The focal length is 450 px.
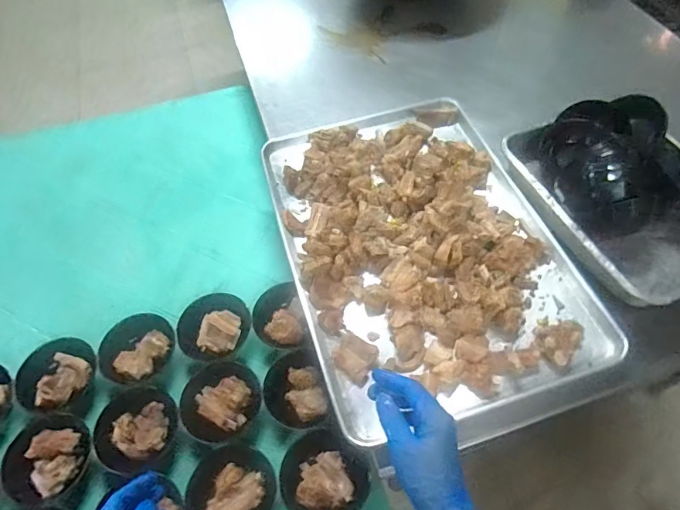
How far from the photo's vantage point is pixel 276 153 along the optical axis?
38.42 inches

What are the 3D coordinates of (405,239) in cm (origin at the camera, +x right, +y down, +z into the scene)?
(11.6, -2.7, 80.6)

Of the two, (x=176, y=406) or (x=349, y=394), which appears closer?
(x=349, y=394)

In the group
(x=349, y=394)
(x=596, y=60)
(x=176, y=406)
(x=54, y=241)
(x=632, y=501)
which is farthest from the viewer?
(x=632, y=501)

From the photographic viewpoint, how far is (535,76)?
1.15m

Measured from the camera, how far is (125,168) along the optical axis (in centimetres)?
113.4

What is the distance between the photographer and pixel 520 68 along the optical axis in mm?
1167

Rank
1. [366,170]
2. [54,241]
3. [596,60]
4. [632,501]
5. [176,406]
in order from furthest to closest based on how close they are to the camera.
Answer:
[632,501]
[596,60]
[54,241]
[366,170]
[176,406]

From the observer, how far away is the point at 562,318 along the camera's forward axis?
0.74m

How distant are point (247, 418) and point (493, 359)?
420mm

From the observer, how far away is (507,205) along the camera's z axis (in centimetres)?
88.5

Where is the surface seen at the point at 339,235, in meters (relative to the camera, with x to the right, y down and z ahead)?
(-0.001, -0.036, 0.824)

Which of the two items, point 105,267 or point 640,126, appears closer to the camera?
point 640,126

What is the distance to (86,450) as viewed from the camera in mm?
750

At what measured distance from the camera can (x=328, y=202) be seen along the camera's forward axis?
88.2 cm

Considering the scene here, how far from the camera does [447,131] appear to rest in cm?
100.0

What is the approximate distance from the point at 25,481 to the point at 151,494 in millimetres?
367

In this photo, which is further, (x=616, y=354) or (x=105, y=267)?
(x=105, y=267)

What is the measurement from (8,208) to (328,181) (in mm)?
740

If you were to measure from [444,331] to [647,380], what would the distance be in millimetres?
1034

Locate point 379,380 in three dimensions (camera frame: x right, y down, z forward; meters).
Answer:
(0.044, 0.138, 0.500)

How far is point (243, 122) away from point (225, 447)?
807 millimetres

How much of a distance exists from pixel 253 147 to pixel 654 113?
2.816 feet
